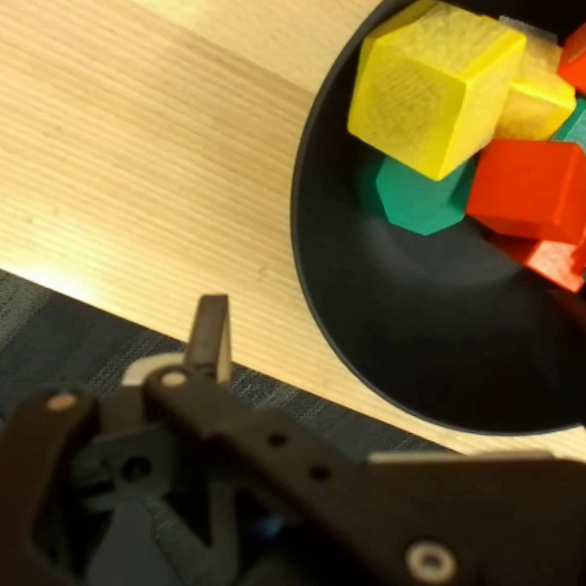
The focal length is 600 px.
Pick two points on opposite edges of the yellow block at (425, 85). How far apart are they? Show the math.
Actual size ≈ 4.8 cm
Endpoints: (360, 61), (500, 113)
Size in the image = √((500 - 360)² + (113 - 61)²) = 149 px
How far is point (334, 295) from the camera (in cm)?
22.0
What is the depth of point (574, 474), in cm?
9.1
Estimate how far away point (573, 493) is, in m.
0.086
